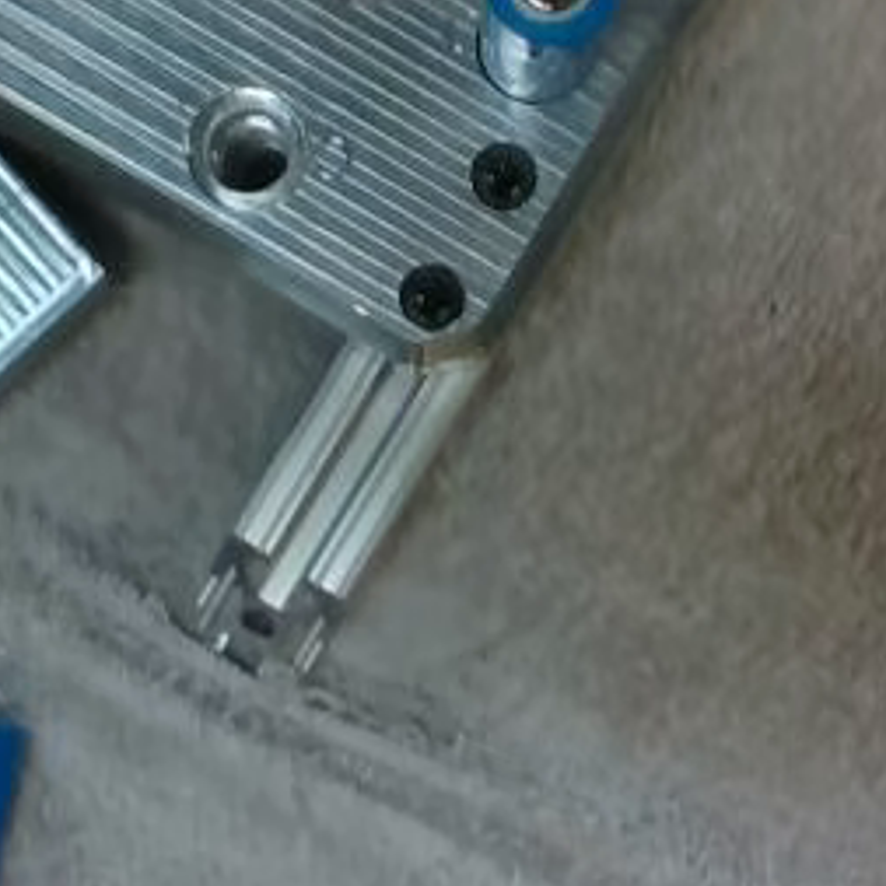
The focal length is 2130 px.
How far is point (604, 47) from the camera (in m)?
0.333
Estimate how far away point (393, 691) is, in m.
0.396
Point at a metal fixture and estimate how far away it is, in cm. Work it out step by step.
Location: (316, 520)
Opposite edges: (273, 460), (391, 530)
Span in pixels = sqrt((391 - 273)**2 + (530 - 460)**2) = 137 px
Actual span ~ 2.4 cm
Depth = focal length * actual span / span in pixels = 2130 * 2.4 / 137 = 37.3 cm
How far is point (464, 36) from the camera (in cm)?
33.5
